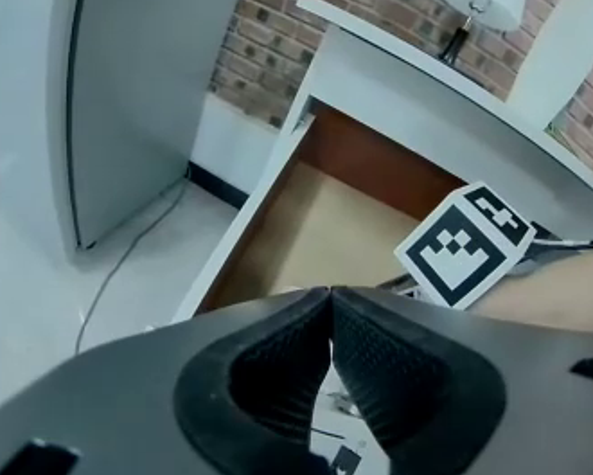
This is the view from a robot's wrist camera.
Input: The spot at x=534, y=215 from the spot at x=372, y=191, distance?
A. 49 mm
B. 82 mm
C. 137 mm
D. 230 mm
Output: D.
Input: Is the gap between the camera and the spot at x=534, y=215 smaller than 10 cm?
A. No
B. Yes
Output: A.
